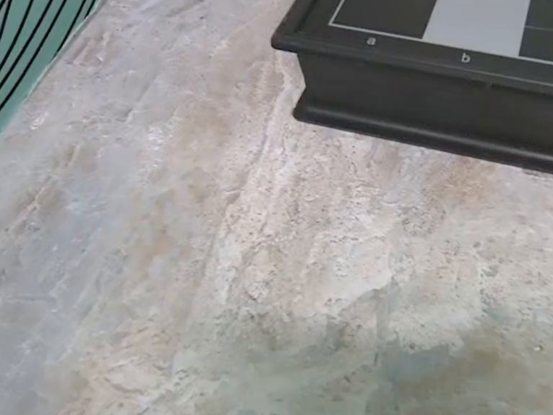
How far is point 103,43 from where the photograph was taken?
12.12 inches

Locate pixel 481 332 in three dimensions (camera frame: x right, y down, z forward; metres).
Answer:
(0.072, 0.042, 0.162)

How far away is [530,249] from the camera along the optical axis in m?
0.172

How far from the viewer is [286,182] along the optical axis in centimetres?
22.3

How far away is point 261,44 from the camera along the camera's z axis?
279 mm

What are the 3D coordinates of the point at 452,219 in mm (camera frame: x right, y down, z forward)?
(72, 5, 189)

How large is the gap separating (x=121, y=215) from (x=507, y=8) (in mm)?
185

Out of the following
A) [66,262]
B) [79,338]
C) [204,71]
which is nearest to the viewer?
[79,338]

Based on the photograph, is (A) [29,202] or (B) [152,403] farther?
(A) [29,202]

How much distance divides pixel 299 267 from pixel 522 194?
9.6 cm

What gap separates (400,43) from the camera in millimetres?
194

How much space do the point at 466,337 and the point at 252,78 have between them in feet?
0.545

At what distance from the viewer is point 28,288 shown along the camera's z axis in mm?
228

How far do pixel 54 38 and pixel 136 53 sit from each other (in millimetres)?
113

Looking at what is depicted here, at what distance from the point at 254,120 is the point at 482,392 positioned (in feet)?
0.515

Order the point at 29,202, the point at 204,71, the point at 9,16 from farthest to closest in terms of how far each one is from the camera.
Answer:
1. the point at 9,16
2. the point at 204,71
3. the point at 29,202

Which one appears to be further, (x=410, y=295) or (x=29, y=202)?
(x=29, y=202)

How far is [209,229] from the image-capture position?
0.220 metres

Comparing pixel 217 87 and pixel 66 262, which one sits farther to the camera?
pixel 217 87

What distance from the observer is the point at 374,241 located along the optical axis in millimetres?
195

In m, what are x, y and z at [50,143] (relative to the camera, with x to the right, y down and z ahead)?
(-0.099, -0.029, 0.272)

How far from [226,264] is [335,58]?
0.089m

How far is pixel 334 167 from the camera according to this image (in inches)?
8.67
